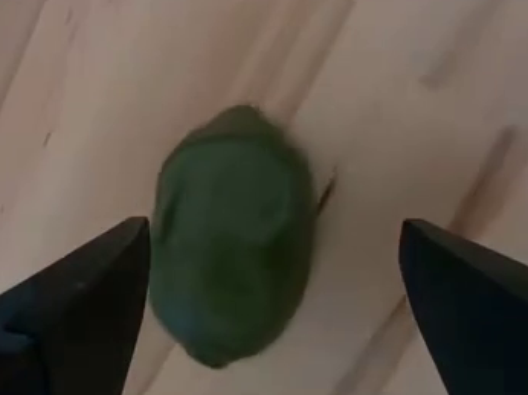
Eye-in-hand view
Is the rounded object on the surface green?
Yes, dark green
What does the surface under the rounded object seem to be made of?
It seems to be made of light-coloured wood.
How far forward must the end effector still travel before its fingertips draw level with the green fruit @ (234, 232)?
approximately 29 mm
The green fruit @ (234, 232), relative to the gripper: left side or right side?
left
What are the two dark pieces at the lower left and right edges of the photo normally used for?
Gripping and picking things up
